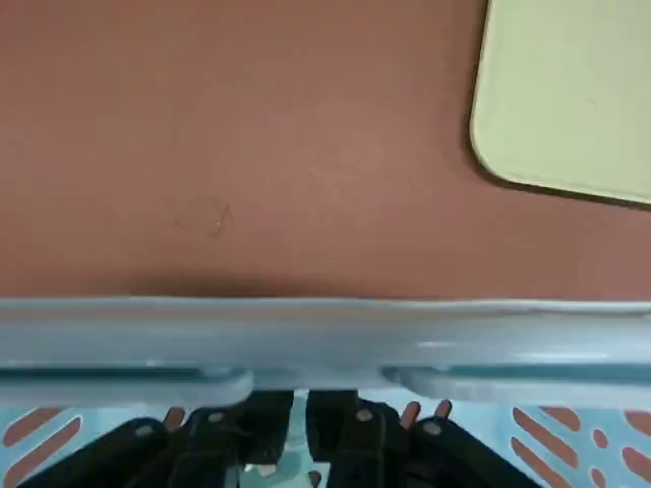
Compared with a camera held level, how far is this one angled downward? ~85°.
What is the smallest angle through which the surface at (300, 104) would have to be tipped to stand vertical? ~90°.
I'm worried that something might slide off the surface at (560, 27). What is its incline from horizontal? ~1°.
